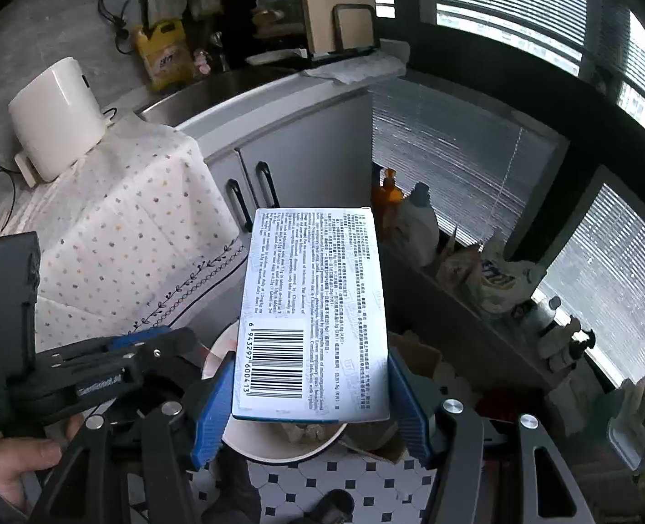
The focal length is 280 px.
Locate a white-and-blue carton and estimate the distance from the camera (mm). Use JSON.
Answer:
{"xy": [315, 315], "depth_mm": 115}

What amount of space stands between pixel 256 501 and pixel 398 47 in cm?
140.9

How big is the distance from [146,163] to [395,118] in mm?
636

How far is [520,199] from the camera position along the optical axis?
1.787 ft

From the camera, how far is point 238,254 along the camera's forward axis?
51.3cm

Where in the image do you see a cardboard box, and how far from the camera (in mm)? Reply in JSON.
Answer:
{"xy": [419, 356], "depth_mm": 653}

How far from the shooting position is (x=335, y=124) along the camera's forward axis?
51.4cm

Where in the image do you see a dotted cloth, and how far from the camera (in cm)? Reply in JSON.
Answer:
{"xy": [128, 224], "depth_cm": 31.4}

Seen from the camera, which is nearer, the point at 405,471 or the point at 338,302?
the point at 338,302

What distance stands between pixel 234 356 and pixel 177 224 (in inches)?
13.36

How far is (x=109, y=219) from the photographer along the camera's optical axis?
0.290 m

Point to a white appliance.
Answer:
(55, 114)

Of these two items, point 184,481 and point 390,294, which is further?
point 390,294

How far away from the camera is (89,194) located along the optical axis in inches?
11.88

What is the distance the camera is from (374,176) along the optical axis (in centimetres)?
79.1

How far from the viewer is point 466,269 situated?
70.4cm

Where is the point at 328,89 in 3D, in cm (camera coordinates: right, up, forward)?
(1.5, 31.2, 43.7)

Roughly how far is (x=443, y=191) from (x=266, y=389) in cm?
76.7

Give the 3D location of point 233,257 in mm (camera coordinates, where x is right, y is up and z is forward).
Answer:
(-165, 9, 506)

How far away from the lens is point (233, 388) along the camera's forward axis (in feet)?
0.322

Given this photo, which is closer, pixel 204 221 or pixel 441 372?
pixel 204 221
